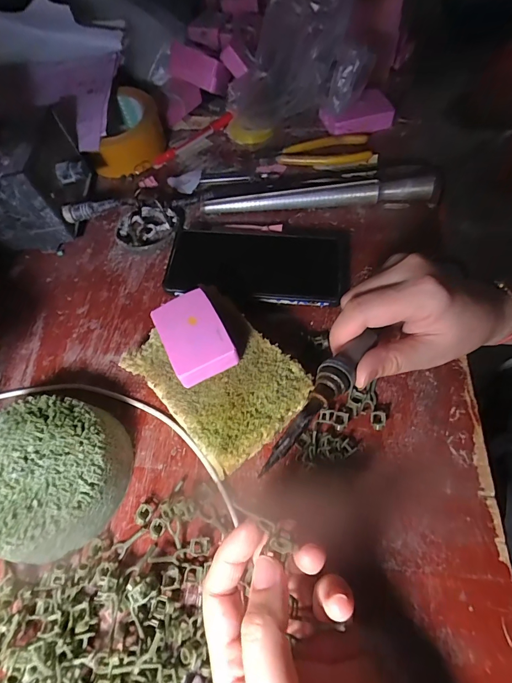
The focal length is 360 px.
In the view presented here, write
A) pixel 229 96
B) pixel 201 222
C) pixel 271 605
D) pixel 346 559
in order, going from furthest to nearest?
pixel 229 96, pixel 201 222, pixel 346 559, pixel 271 605

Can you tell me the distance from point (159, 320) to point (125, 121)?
0.357m

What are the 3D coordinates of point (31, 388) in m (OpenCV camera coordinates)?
(-0.193, 0.041, 0.306)

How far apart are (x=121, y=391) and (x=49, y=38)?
515mm

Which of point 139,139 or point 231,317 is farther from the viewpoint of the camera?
point 139,139

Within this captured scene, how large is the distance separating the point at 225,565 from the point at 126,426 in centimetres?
14.2

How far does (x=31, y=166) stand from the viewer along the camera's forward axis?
332 mm

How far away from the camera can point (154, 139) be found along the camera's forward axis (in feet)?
1.470

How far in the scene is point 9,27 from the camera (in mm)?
506

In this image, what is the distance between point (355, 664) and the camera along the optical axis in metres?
0.171

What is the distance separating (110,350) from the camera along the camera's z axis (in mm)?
322

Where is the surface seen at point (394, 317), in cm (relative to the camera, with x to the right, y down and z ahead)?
(8.7, -1.5, 22.5)

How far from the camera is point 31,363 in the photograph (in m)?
0.322

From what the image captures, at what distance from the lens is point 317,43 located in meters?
0.336

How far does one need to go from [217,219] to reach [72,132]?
18.7cm

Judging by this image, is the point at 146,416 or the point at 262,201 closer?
the point at 146,416

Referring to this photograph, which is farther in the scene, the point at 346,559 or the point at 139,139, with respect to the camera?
the point at 139,139

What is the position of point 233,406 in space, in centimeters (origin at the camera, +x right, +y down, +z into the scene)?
(-1.5, 4.5, 24.2)

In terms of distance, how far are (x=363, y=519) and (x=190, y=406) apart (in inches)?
5.55

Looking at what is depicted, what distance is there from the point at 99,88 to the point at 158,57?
0.106 meters

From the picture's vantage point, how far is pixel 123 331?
333 millimetres

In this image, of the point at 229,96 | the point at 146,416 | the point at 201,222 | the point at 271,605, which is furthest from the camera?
the point at 229,96

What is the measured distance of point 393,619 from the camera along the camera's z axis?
0.212 meters
